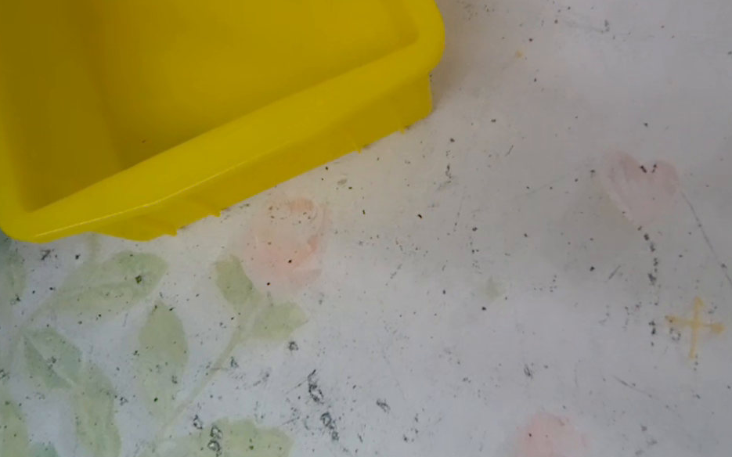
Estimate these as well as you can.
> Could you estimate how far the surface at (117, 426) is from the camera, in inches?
Depth: 10.8 inches.
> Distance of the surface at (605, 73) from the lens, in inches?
Approximately 9.9 inches.
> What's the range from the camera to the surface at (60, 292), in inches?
The surface at (60, 292) sits about 11.5 inches away.
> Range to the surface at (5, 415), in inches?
It's roughly 11.3 inches from the lens.
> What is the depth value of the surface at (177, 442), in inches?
I'd estimate 10.5 inches.
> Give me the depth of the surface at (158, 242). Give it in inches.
I'd estimate 11.2 inches.
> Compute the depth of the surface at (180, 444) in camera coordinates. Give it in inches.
It's about 10.5 inches away.
